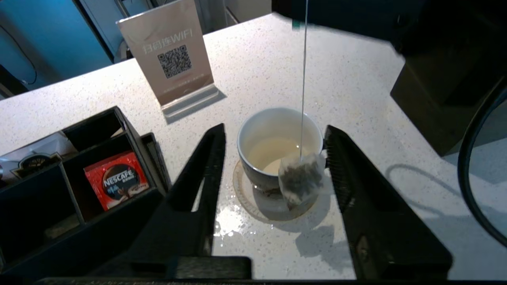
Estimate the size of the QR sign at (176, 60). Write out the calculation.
Actual size ≈ 4.4 cm
Edge pixels: (161, 67), (189, 56)
Size in the image = √((189 - 161)² + (67 - 56)²) = 30 px
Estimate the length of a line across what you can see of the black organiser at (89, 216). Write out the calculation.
Actual size ≈ 13.1 cm
Edge pixels: (44, 168), (122, 251)
Size in the image = √((122 - 44)² + (251 - 168)²) = 114 px
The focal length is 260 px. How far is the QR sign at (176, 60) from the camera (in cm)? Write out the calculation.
Distance from the camera = focal length × actual size / size in the image = 260 × 4.4 / 30 = 38.1 cm
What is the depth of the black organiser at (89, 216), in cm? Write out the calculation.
Distance from the camera = focal length × actual size / size in the image = 260 × 13.1 / 114 = 29.9 cm
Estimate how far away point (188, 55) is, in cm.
38.7
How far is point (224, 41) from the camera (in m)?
0.527
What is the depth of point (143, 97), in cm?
45.5
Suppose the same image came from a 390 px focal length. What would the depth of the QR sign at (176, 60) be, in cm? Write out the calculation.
Distance from the camera = focal length × actual size / size in the image = 390 × 4.4 / 30 = 57.2 cm
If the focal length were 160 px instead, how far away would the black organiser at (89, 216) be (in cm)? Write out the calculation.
Distance from the camera = focal length × actual size / size in the image = 160 × 13.1 / 114 = 18.4 cm
